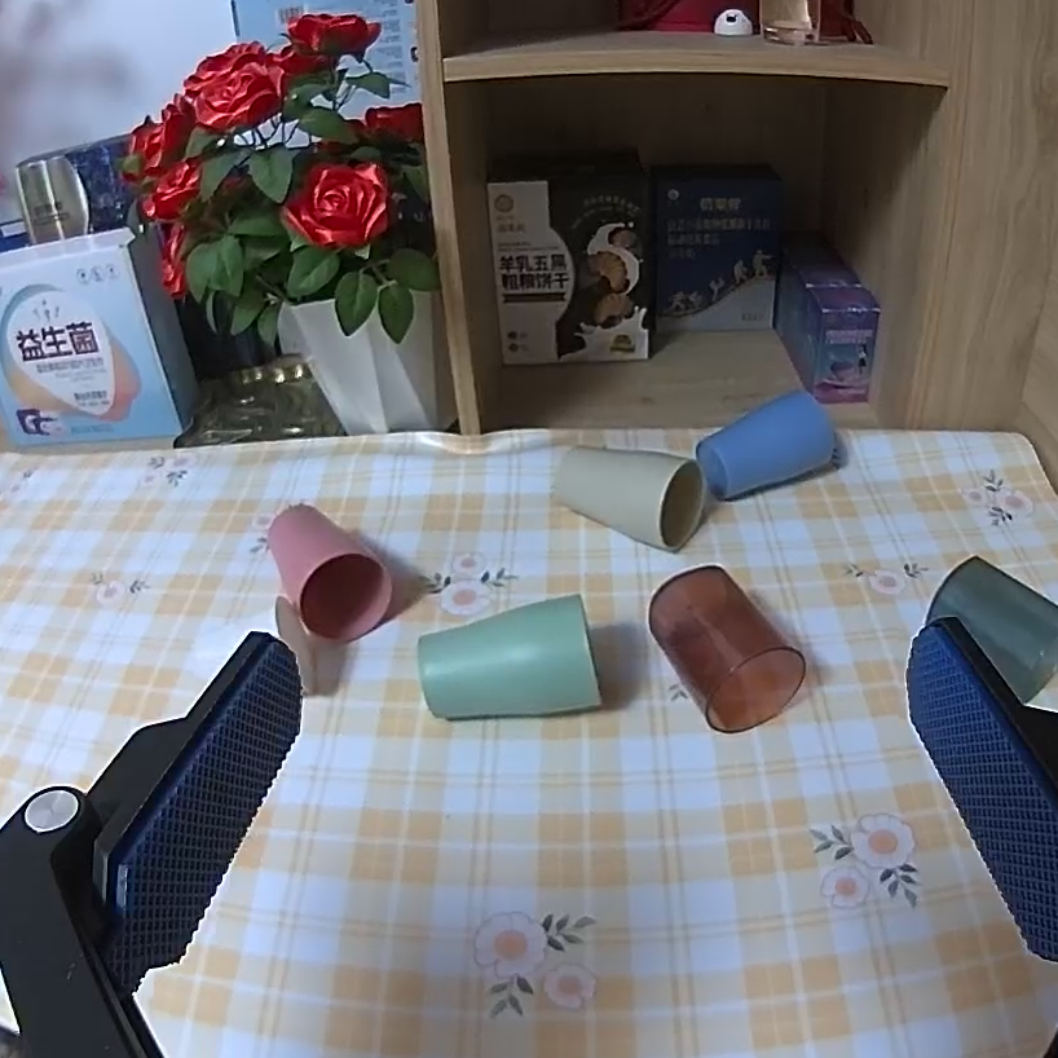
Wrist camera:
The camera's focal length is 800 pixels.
Cropping steadily from the left border, which object starts losing pixels first: the blue cup seen at (785, 440) or the pink cup seen at (339, 586)?
A) the blue cup
B) the pink cup
B
Looking from the camera, where would a wedge on the pink cup seen at (339, 586) stop it from drifting sideways into the brown translucent cup seen at (727, 651), right or left?
A) right
B) left
A
Suppose a half-photo thumbnail must include the brown translucent cup seen at (727, 651). Which half, left or right, should it show?
A) right
B) left
A
